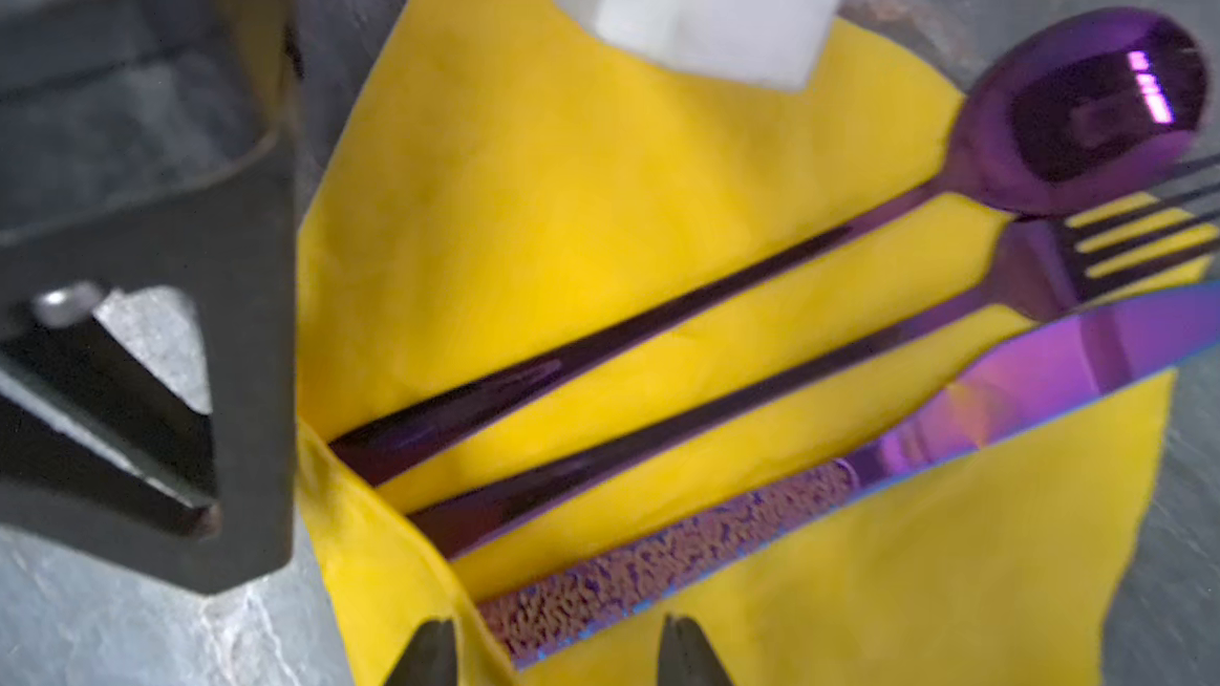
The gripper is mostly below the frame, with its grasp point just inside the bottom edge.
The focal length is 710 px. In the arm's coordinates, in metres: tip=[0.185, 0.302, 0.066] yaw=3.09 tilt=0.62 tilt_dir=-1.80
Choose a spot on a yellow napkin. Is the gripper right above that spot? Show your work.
Yellow napkin: pixel (625, 199)
Spot straight below the gripper: (516, 554)
Error right in the image ≈ 0.023 m
Error up in the image ≈ 0.070 m
Image right, in the arm's axes = (cos(yaw), sin(yaw)) = (cos(3.09), sin(3.09)) = (-0.999, 0.052)
Image up, in the arm's axes = (-sin(yaw), cos(yaw)) = (-0.052, -0.999)
Move = error right × image right + error up × image up = 0.023 × (-0.999, 0.052) + 0.070 × (-0.052, -0.999) = (-0.027, -0.069) m
New position = tip + move = (0.185, 0.302) + (-0.027, -0.069) = (0.158, 0.233) m
Distance to move = √((-0.027)² + (-0.069)²) = 0.074 m
Lined up (within 0.02 m)? 0.074 ≥ 0.02, so no
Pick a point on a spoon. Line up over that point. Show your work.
Spoon: pixel (1087, 110)
Spot straight below the gripper: (516, 554)
Error right in the image ≈ 0.123 m
Error up in the image ≈ 0.087 m
Image right, in the arm's axes = (cos(yaw), sin(yaw)) = (cos(3.09), sin(3.09)) = (-0.999, 0.052)
Image up, in the arm's axes = (-sin(yaw), cos(yaw)) = (-0.052, -0.999)
Move = error right × image right + error up × image up = 0.123 × (-0.999, 0.052) + 0.087 × (-0.052, -0.999) = (-0.127, -0.081) m
New position = tip + move = (0.185, 0.302) + (-0.127, -0.081) = (0.058, 0.221) m
Distance to move = √((-0.127)² + (-0.081)²) = 0.151 m
Lined up before moving (within 0.02 m)? 0.151 ≥ 0.02, so no
